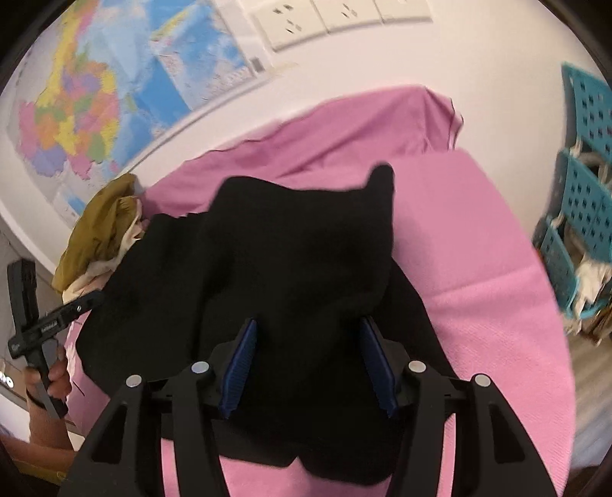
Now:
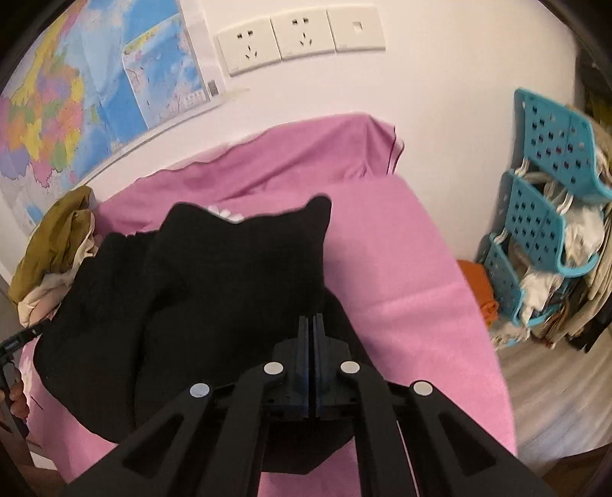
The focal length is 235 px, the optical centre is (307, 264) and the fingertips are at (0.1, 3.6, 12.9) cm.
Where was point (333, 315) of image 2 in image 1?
[403, 299]
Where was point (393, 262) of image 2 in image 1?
[465, 243]
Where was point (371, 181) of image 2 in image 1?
[435, 154]
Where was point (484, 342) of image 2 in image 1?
[558, 331]
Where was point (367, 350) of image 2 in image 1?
[441, 339]
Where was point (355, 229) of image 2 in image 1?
[422, 204]
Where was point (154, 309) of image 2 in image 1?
[208, 289]
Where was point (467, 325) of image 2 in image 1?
[541, 317]
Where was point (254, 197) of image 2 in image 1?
[312, 172]
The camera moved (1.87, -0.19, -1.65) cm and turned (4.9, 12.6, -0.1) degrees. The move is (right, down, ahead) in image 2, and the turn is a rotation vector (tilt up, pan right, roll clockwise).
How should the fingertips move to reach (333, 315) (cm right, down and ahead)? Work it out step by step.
Same point in image 1: (403, 299)
Lens distortion: too large to triangulate
Depth: about 15.2 cm
Right of the camera = (x - centre x) * depth / focal length = (333 - 307) * 15.2 / 235 = 1.7 cm
Down from the camera = (y - centre y) * depth / focal length = (315 - 264) * 15.2 / 235 = 3.3 cm
From the fingertips = (right, down, depth) - fingertips = (1.7, 3.3, 15.2) - (0.1, 3.6, 12.9) = (1.6, -0.3, 2.3) cm
Between the fingers? no
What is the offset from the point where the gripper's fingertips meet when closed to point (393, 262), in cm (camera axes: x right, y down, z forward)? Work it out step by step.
Same point in image 1: (465, 243)
Lens distortion: too large to triangulate
Depth: about 20.8 cm
Right of the camera: about 7.9 cm
Down from the camera: about -0.2 cm
From the fingertips = (right, down, depth) - fingertips = (7.9, -0.2, 20.8) - (0.1, 3.6, 12.9) = (7.8, -3.8, 7.9) cm
Between the fingers? no
